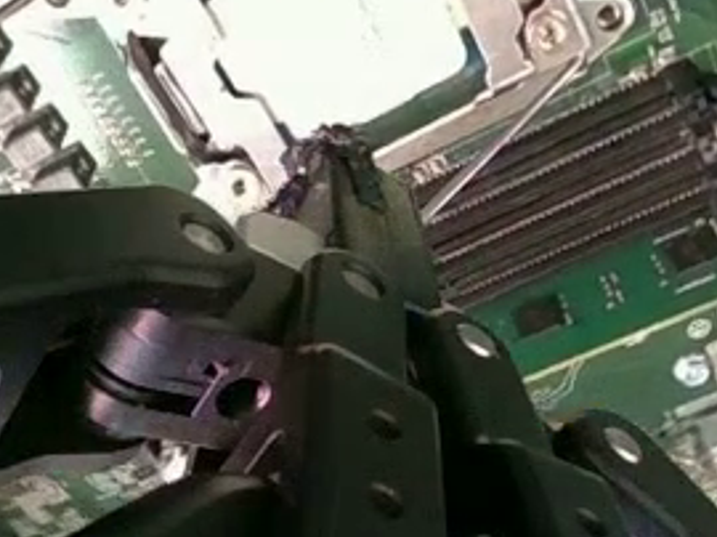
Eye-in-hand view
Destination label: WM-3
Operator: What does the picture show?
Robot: A black robotic gripper reaches over a green circuit board with a bright square part in a metal frame and a row of dark parallel slots.
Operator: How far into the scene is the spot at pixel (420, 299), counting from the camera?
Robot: 138 millimetres
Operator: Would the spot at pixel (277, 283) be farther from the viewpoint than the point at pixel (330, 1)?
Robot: no
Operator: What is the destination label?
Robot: The destination label is WM-3.
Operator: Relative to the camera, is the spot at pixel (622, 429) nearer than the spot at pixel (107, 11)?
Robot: yes
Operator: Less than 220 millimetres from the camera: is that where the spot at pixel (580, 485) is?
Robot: yes
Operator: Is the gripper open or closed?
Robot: The gripper looks closed, with its fingertips together.
